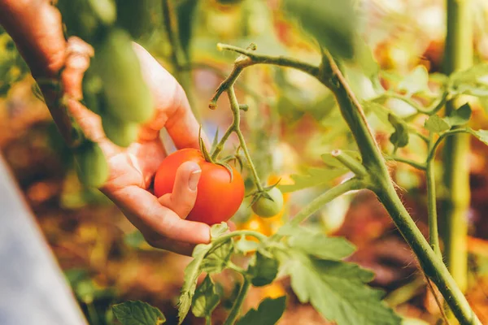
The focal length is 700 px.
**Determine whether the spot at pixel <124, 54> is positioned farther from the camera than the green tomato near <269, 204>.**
no

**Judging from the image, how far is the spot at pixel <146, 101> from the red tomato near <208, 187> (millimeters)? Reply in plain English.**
The segment joining the spot at pixel <146, 101> and the red tomato near <208, 187> has a length of 194 mm.

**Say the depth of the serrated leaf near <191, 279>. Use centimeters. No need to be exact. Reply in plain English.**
From the viewpoint of this photo, the serrated leaf near <191, 279> is 47 cm away.

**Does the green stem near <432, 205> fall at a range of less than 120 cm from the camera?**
yes

